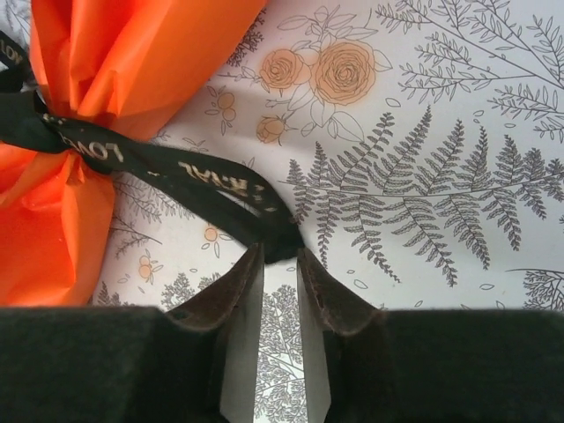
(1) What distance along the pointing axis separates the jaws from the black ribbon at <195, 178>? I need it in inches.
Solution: 1.9 in
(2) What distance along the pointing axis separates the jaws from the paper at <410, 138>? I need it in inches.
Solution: 3.1 in
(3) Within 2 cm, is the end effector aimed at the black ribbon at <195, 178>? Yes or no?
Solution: No
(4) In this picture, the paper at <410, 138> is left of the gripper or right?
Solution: Right
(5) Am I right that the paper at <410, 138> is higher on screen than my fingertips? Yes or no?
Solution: Yes
